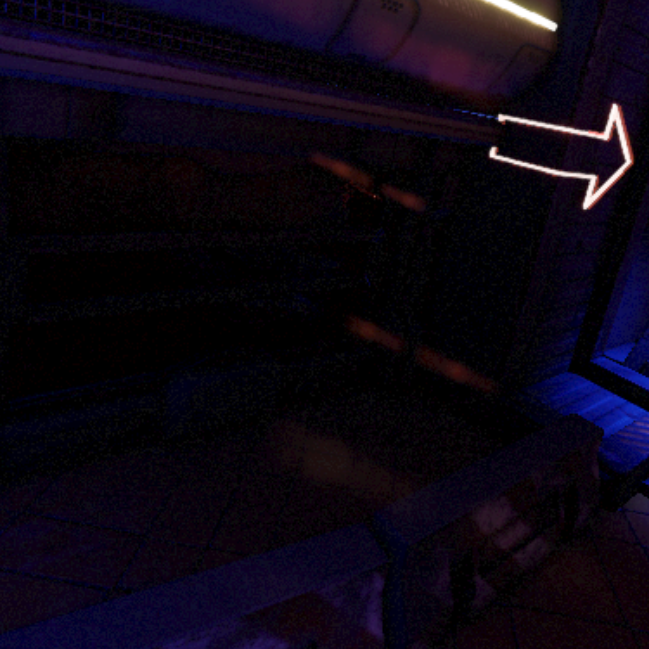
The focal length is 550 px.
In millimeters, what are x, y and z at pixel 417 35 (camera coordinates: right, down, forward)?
(719, -2207, 3919)

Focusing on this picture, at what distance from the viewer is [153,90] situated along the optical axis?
3345 millimetres

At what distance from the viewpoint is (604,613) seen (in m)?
4.15

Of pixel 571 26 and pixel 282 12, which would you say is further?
pixel 571 26

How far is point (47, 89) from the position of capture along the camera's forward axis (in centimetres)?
354

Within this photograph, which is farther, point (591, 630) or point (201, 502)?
point (201, 502)

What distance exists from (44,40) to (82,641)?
285 cm

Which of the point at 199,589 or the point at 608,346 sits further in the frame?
the point at 608,346

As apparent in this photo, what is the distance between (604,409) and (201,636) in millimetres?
5504

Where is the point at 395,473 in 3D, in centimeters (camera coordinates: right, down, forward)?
(70, 135, 531)

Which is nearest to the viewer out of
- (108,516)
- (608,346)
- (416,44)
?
(416,44)

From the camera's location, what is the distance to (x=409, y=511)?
3574mm

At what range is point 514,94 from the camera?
5103 millimetres

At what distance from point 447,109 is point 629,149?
2.77m

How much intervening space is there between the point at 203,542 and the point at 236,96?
10.4 ft

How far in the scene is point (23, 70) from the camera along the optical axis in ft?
9.69

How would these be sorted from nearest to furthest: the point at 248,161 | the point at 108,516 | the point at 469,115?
the point at 108,516
the point at 248,161
the point at 469,115

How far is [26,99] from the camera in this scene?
351cm

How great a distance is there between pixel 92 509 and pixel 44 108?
113 inches

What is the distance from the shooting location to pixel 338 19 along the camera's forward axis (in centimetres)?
354

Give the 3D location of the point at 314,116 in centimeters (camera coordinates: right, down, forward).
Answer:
(-6, -158, 406)

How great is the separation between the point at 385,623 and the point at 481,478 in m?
1.09

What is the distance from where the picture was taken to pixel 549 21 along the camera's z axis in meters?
4.67
